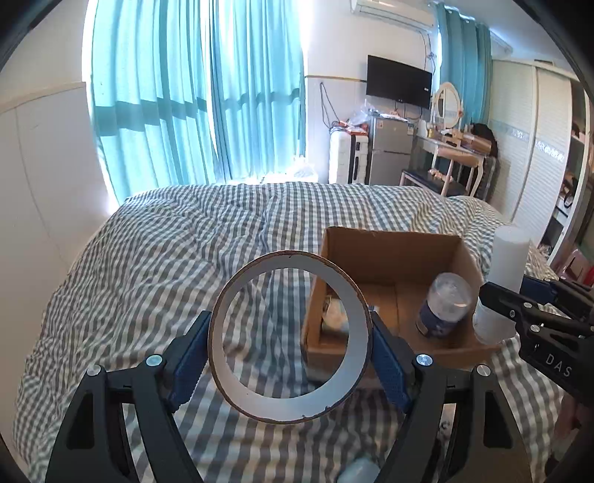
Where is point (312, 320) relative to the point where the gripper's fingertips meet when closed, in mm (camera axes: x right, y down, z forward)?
(24, 33, 96)

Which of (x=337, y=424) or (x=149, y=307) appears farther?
(x=149, y=307)

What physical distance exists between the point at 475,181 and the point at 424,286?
2.449 metres

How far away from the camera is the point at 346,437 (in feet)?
0.605

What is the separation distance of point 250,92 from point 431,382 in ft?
7.924

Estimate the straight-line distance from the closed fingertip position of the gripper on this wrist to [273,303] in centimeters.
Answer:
21.7

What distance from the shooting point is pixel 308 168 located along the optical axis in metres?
1.686

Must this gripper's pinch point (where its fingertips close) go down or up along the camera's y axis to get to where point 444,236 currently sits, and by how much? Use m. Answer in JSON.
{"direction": "up", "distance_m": 0.062}

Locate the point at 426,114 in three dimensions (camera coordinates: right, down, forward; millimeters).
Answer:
(1459, -1476, 1741)

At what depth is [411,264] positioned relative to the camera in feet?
1.059

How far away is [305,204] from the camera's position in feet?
1.795

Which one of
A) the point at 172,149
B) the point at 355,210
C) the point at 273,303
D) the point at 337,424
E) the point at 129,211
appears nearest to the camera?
the point at 337,424

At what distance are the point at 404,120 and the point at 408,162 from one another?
40.6cm

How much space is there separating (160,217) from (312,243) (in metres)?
0.345

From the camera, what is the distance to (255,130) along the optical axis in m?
2.063

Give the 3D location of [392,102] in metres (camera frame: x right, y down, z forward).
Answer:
(1.028, -1.508, 1.720)

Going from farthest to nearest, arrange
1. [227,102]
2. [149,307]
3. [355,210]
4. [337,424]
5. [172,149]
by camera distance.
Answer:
[227,102] > [172,149] > [355,210] > [149,307] > [337,424]

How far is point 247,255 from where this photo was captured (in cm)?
41.8

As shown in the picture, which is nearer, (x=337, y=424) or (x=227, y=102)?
(x=337, y=424)

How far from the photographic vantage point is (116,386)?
52mm

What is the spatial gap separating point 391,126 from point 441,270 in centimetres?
182.5

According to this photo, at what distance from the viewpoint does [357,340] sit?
0.334ft

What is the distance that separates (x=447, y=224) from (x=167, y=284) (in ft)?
2.030

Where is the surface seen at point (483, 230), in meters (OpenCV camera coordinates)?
(0.521, -0.065, 0.441)

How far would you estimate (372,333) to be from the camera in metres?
0.093

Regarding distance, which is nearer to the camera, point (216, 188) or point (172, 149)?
point (216, 188)

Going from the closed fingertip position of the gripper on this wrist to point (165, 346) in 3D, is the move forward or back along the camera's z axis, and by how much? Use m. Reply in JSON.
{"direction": "forward", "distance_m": 0.080}
